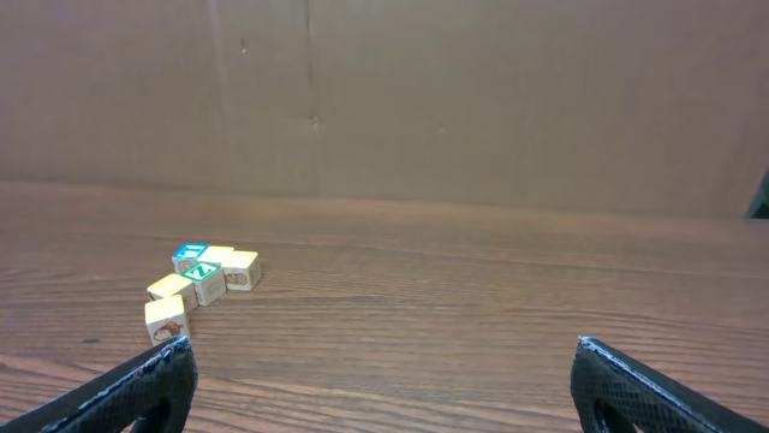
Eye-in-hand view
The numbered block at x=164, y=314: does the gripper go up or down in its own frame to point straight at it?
Down.
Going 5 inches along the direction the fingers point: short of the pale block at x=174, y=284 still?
Yes.
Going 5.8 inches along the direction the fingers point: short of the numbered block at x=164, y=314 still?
Yes.
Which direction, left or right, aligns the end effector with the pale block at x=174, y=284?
Left.
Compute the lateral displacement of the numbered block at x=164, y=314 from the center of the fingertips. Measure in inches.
7.4 inches to the left.
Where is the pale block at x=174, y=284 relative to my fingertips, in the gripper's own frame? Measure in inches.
7.9 inches to the left, 5.7 inches down and 9.4 inches forward.
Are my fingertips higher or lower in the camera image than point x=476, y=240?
Lower.
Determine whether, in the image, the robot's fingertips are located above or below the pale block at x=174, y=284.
Below.
